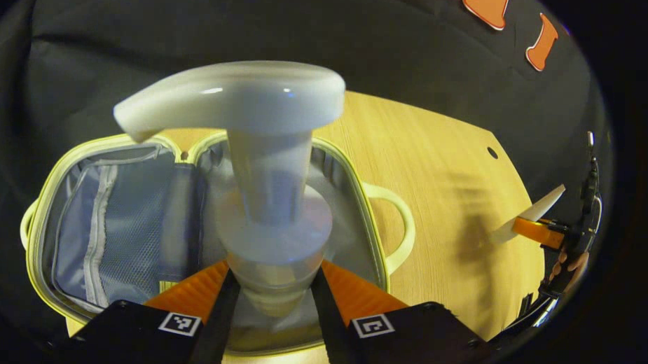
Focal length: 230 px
z offset the spot at (396, 45) from the spot at (223, 295) (millimeters) = 307
spatial distance the pump bottle @ (263, 193) to the spot at (396, 45) (millimeters) = 516
distance camera to the spot at (339, 319) (millimeters) = 83
lens-to-open suitcase @ (109, 242) distance (millimeters) = 160
the pump bottle @ (263, 193) distance to camera (millimeters) = 73
line length the open suitcase @ (109, 242) to the spot at (394, 110) (millimeters) = 667
front-most of the spot at (237, 126), the spot at (408, 286) = spot at (237, 126)
the spot at (166, 305) distance to camera (millimeters) = 71
